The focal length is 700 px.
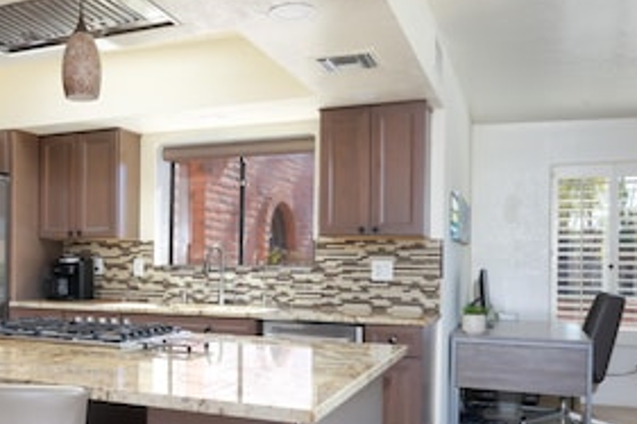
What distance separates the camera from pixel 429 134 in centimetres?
427

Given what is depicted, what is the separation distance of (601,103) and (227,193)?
2.92 m

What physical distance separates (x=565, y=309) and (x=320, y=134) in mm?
3132

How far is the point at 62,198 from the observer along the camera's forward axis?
4.87 meters

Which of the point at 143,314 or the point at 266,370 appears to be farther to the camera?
the point at 143,314

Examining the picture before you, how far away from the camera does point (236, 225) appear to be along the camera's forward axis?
16.5ft

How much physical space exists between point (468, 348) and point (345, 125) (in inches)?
62.2

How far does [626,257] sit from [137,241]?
13.1ft

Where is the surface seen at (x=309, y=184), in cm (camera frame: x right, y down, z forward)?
(-9, -18, 497)

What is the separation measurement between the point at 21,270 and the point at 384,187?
252 cm

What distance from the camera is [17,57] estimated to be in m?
3.00

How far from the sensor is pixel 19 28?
2.62m

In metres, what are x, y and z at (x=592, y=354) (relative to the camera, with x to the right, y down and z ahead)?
(1.59, 0.88, 4.62)

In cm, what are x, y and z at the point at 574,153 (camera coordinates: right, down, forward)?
(204, -46, 653)

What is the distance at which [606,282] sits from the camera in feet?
21.0

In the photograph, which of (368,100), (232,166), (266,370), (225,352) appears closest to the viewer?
(266,370)

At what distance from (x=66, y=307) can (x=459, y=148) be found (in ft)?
9.48

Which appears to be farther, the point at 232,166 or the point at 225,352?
the point at 232,166

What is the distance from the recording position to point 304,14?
2685 millimetres

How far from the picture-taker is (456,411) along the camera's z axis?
15.4ft

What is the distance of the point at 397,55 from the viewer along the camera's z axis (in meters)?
3.28

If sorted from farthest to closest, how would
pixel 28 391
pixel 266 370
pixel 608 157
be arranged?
pixel 608 157, pixel 266 370, pixel 28 391
